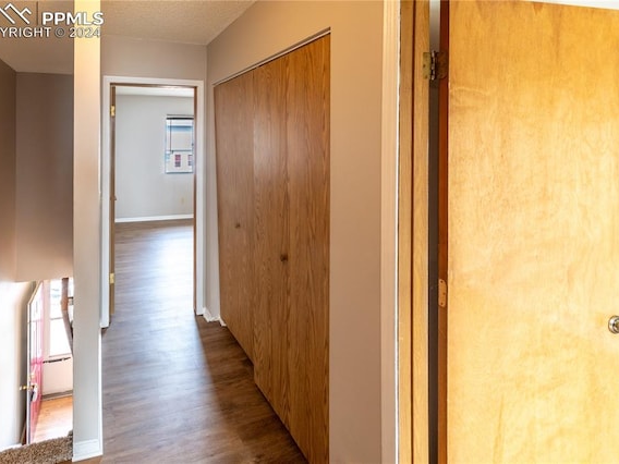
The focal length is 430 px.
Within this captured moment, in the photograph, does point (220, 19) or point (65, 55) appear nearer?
point (65, 55)

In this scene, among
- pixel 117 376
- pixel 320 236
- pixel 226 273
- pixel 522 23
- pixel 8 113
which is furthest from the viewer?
pixel 226 273

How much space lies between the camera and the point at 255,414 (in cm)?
247

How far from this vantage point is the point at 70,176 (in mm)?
2200

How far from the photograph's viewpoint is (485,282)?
4.55 ft

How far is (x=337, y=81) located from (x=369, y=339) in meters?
0.99

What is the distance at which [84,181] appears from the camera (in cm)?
204

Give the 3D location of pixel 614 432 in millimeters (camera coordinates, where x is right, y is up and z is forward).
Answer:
(1093, -722, 1530)

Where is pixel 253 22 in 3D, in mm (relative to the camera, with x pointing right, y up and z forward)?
(-349, 1307, 2691)

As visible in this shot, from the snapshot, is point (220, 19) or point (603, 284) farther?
point (220, 19)

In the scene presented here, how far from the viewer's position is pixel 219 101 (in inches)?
140

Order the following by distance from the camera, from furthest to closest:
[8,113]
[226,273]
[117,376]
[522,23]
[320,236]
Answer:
[226,273] > [117,376] > [8,113] > [320,236] > [522,23]

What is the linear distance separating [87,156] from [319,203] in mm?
1122

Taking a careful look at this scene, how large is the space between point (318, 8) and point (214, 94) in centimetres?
213

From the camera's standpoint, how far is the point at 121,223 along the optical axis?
8.98 m

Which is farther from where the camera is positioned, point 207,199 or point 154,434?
point 207,199

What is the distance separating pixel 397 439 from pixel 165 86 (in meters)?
3.46

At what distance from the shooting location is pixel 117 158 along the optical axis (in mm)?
8795

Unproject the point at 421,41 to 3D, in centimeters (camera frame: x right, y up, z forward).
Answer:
(35, 60, 136)

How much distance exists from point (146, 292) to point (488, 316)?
13.8 ft

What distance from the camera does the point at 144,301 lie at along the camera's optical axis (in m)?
4.52

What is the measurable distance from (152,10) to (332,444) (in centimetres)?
285

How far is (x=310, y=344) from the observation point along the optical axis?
200 centimetres
